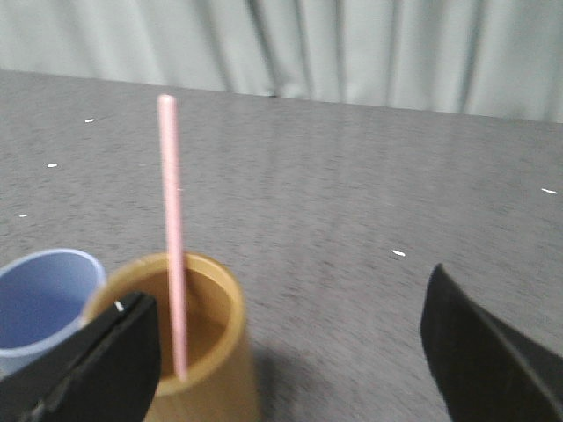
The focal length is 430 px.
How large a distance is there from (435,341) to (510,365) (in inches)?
1.22

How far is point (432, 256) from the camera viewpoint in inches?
16.61

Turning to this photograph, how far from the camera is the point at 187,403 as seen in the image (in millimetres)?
205

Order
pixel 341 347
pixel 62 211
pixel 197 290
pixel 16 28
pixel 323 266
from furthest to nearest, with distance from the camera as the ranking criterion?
1. pixel 16 28
2. pixel 62 211
3. pixel 323 266
4. pixel 341 347
5. pixel 197 290

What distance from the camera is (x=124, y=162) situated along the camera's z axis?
570 mm

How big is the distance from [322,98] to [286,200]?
254mm

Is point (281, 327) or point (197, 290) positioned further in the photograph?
point (281, 327)

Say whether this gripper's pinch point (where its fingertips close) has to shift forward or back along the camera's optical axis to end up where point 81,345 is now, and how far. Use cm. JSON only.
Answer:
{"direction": "back", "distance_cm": 3.1}

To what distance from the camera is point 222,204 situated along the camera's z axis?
0.495 metres

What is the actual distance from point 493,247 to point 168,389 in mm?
350

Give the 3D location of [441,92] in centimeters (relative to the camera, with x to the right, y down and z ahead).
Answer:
(23.6, -15.7, 63.4)

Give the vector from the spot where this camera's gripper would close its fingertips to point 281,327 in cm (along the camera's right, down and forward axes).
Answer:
(-0.1, 7.5, 24.8)

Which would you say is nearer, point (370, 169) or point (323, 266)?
point (323, 266)

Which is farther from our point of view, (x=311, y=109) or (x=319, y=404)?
(x=311, y=109)

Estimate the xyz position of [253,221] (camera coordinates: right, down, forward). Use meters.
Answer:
(-0.027, 0.023, 0.469)

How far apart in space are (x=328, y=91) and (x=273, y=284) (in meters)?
0.376

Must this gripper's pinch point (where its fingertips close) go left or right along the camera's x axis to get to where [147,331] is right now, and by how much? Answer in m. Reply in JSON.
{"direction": "left", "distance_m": 0.035}

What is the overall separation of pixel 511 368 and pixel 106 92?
2.527 feet

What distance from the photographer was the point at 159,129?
63.4 centimetres

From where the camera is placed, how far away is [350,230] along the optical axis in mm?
454

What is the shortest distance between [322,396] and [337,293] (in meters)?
0.096

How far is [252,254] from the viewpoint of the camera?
1.415 ft

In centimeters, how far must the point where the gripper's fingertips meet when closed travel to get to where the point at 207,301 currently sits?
15.4

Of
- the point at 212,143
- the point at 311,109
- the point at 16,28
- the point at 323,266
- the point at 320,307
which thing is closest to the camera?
the point at 320,307

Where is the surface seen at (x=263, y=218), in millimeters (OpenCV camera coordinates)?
(-17, 19, 473)

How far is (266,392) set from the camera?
32.2cm

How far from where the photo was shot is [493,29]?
0.557 meters
